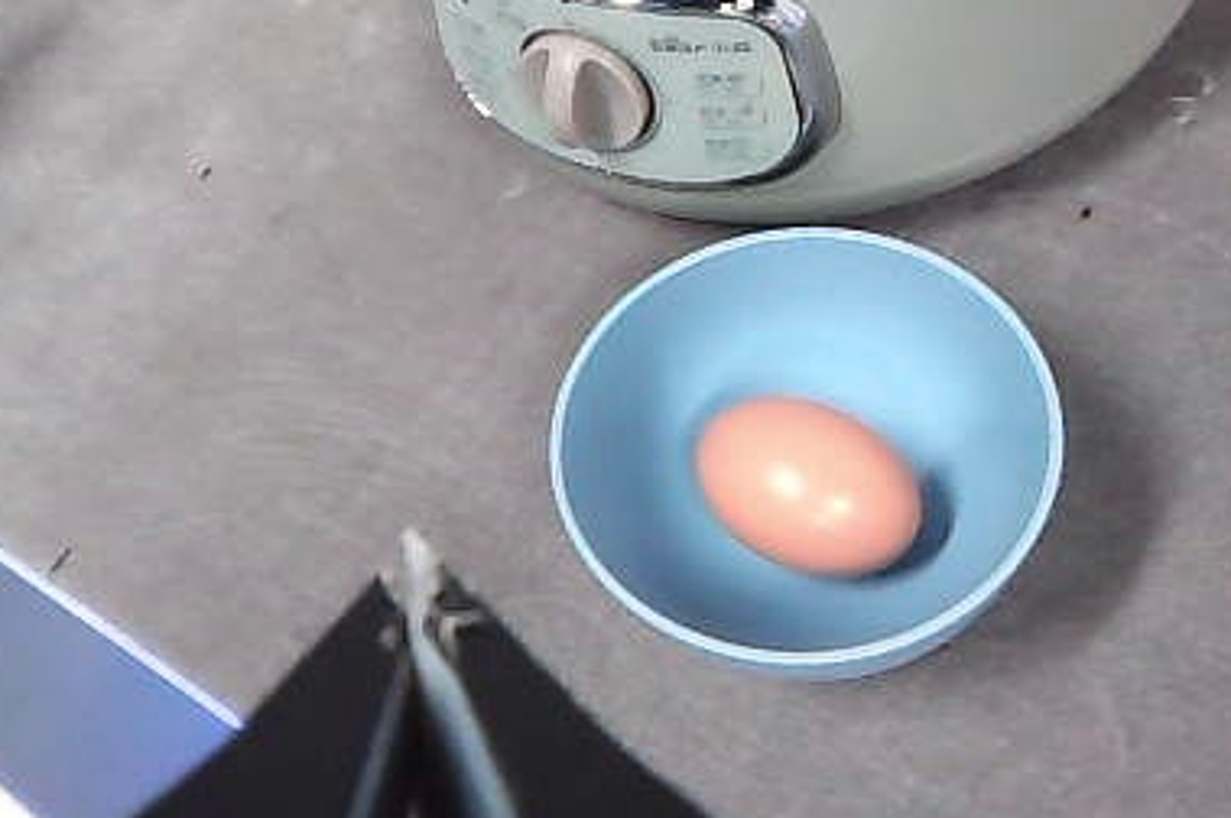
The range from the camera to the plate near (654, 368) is 40.1 centimeters.
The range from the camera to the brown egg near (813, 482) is 36.6 centimeters.
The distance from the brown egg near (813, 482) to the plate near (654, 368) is 5.6 centimeters.
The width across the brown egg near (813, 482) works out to 5.8 centimeters.
